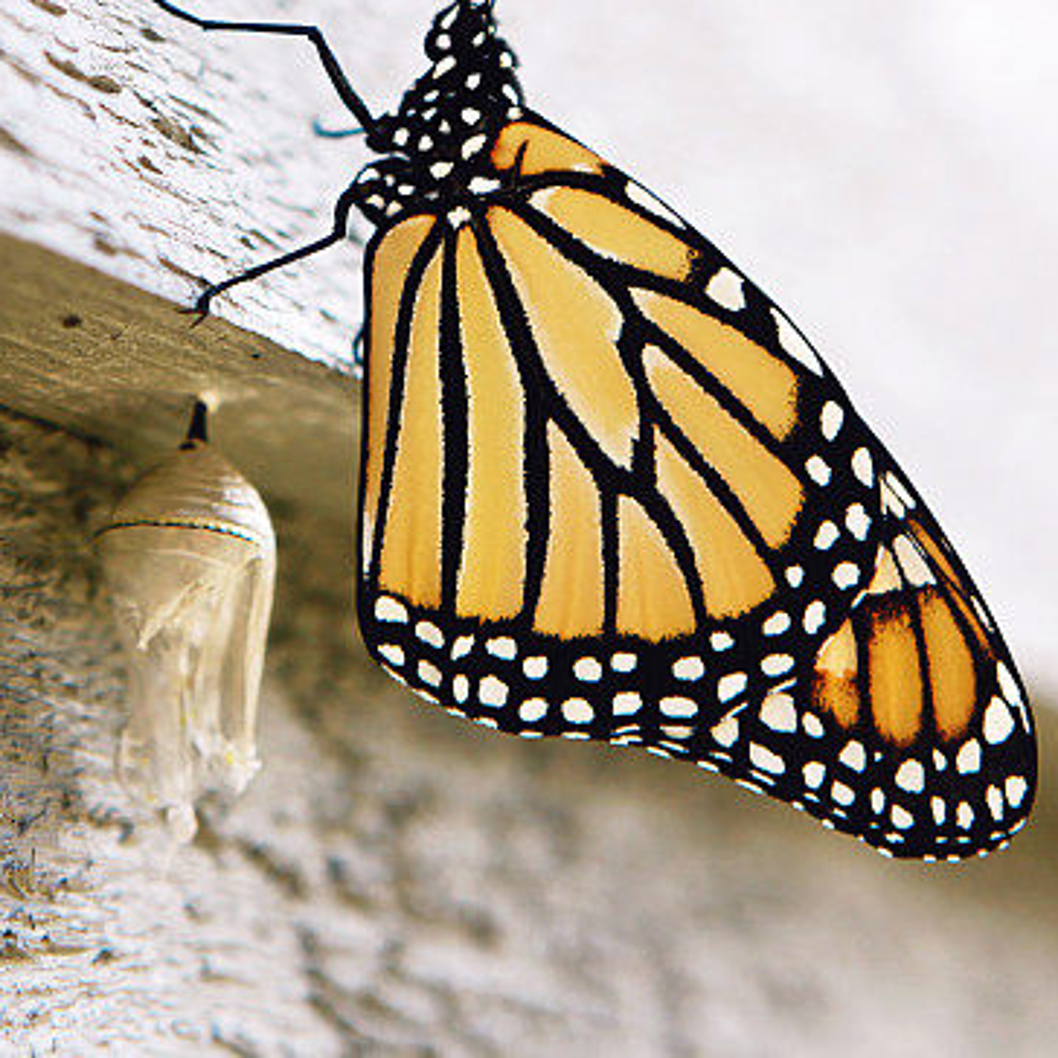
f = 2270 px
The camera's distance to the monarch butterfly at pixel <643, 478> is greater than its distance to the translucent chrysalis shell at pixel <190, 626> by 0.027 m.
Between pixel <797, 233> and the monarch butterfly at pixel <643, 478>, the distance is 0.039 m.
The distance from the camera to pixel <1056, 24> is 0.223 m.
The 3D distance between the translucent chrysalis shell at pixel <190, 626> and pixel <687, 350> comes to 0.044 m.
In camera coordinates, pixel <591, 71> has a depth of 0.168 m.
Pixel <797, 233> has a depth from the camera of 0.182 m.
